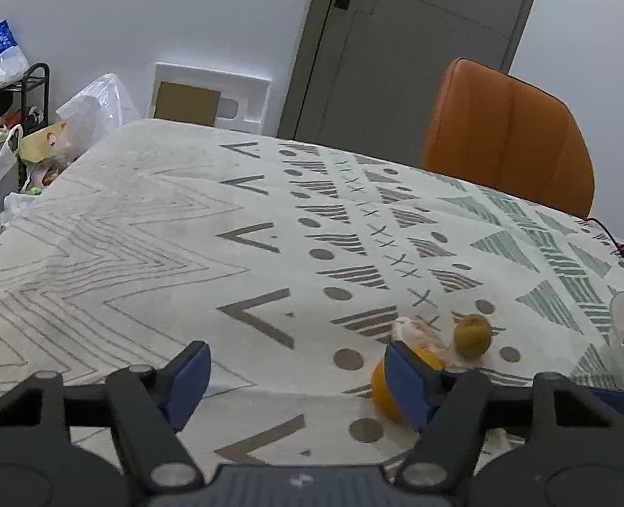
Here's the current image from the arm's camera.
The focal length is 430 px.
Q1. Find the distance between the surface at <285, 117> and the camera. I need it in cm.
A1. 167.3 centimeters.

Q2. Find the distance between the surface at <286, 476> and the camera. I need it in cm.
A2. 5.9 centimeters.

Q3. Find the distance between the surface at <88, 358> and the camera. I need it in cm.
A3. 18.6 centimeters.

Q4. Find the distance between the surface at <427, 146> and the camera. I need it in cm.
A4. 70.0 centimeters.

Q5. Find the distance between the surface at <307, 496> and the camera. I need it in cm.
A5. 5.5 centimeters.

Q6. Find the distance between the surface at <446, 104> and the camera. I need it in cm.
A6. 69.8 centimeters.

